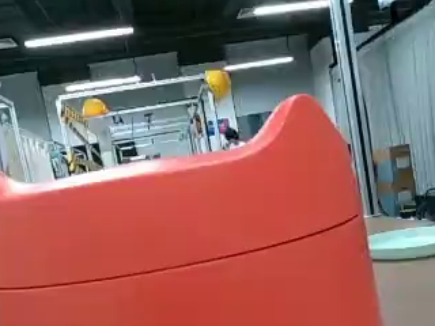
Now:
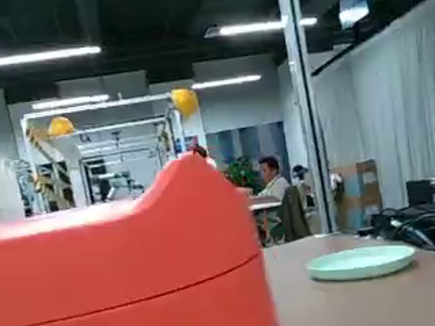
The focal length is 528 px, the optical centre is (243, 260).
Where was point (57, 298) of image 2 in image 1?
[170, 244]
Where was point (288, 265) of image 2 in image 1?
hidden
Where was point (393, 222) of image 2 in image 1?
out of view
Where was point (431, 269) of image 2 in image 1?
out of view
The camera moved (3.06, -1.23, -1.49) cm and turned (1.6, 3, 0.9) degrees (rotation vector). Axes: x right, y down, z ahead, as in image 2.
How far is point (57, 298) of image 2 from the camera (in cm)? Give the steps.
In image 1: (170, 244)
Lens distortion: small
Without the rotation = (170, 244) rotated by (-1.6, -3, -0.9) degrees = (142, 260)
Disparity in x = 142 - 57 = 85 px
Pixels from centre = 142 - 243 = -101 px
Depth = (focal length * move right - pixels from centre * move ahead) / disparity = (528 * 3.06 - (-101) * (-1.49)) / 85 = (1615.68 - 150.49) / 85 = 1465.19 / 85 = 17.2 cm
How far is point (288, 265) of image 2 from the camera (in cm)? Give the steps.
In image 1: hidden, so can't triangulate
Estimated depth ≈ 109.7 cm
